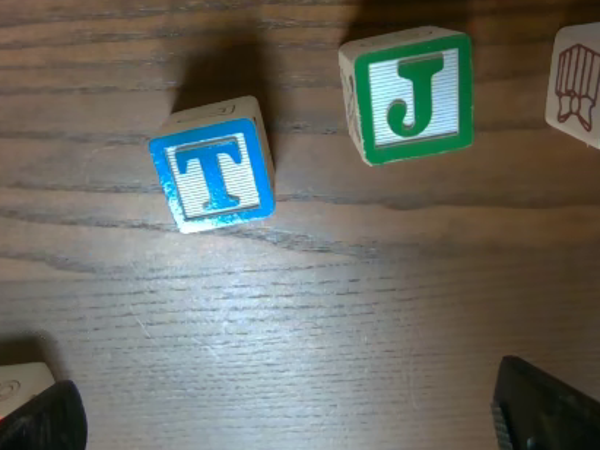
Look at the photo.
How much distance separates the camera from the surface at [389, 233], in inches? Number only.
7.0
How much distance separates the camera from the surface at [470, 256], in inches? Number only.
7.2
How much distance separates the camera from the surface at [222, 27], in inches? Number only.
5.7
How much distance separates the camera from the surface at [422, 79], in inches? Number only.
4.9
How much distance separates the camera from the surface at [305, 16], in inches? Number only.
5.7
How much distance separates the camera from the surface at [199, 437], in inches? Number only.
8.7
